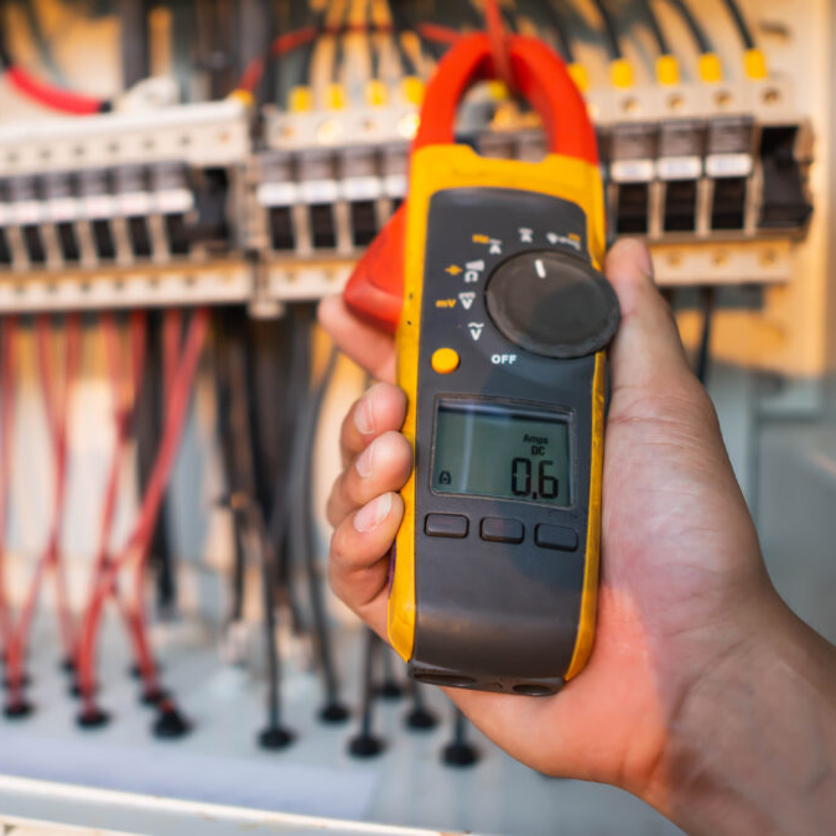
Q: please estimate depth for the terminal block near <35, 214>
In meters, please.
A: Around 0.475 m.
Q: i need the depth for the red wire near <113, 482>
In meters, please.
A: Its depth is about 0.510 m.
